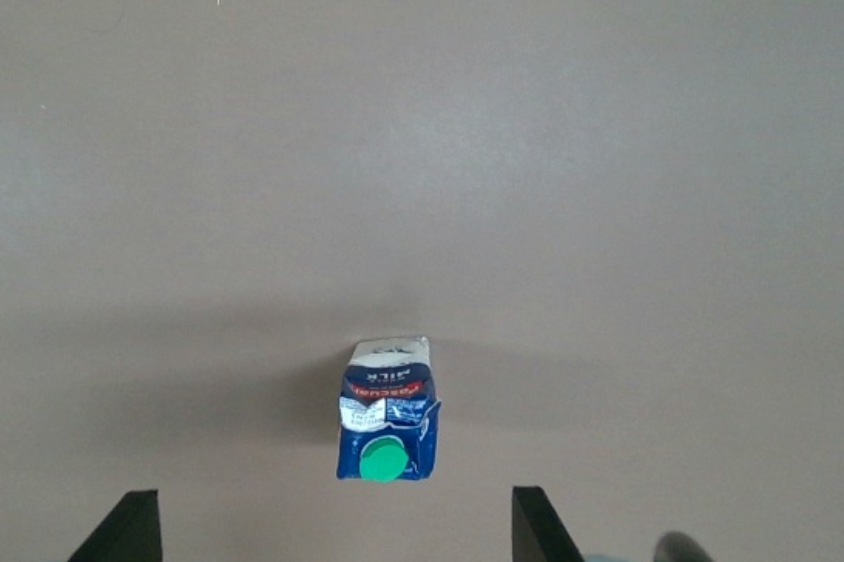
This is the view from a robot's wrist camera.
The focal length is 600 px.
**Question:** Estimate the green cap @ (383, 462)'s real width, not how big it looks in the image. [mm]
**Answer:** Close to 33 mm.

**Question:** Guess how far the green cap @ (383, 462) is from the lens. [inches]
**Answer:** Roughly 16 in from the viewpoint.

